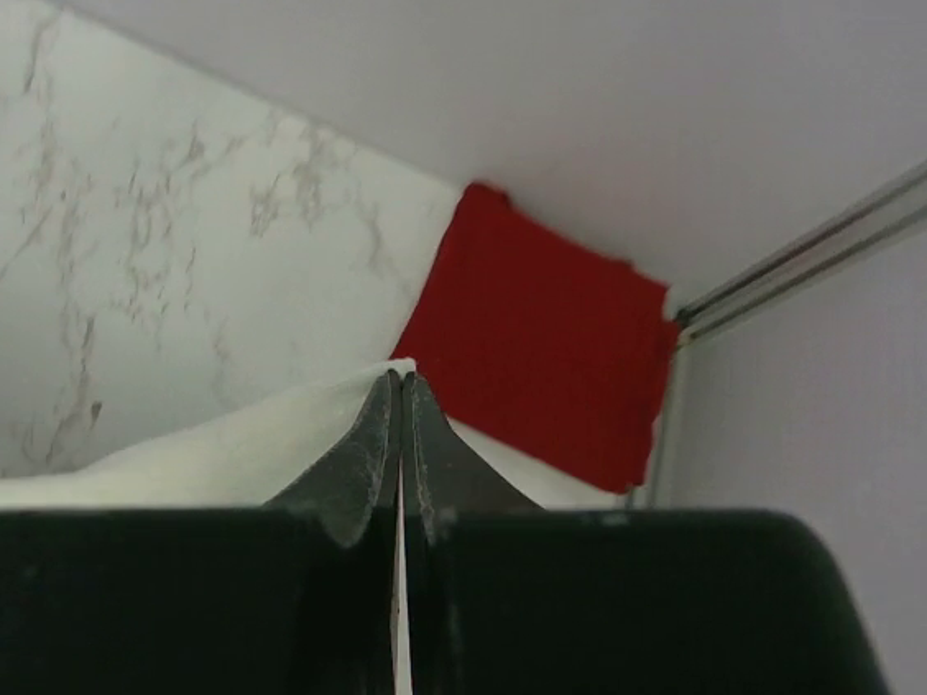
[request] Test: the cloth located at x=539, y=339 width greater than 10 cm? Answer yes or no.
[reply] Yes.
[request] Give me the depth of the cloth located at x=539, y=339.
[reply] Around 54.5 cm.
